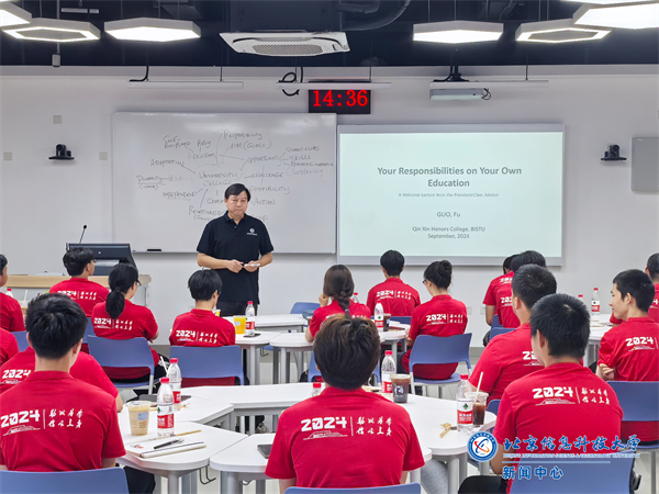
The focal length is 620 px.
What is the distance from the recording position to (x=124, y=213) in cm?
715

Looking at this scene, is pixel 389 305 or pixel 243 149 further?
pixel 243 149

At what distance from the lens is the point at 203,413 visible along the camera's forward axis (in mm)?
2684

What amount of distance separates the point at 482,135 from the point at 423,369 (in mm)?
3531

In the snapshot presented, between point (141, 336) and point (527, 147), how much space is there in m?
4.79

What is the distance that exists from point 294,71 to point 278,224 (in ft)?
5.71

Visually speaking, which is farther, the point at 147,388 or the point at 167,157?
the point at 167,157

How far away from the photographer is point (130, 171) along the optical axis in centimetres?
714

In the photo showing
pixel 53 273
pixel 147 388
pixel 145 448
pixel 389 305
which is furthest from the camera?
pixel 53 273

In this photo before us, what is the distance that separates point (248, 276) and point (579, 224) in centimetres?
393

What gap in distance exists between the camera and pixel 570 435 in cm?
191

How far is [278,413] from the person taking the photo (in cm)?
293

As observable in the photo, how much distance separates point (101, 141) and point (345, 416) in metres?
6.32

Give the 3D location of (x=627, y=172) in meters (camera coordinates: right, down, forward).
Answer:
(3.35, -0.83, 6.99)

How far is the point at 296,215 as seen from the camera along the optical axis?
7125 millimetres

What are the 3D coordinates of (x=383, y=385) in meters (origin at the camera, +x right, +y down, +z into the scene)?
(0.25, 0.65, 2.91)

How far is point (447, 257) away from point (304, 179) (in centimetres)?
186

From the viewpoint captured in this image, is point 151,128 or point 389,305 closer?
point 389,305

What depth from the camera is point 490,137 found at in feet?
23.0

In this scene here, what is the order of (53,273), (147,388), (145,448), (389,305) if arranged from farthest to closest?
(53,273), (389,305), (147,388), (145,448)

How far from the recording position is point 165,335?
7.26 m

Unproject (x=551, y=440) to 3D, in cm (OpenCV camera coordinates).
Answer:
(69, 60, 192)

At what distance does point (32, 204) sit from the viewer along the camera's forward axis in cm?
729
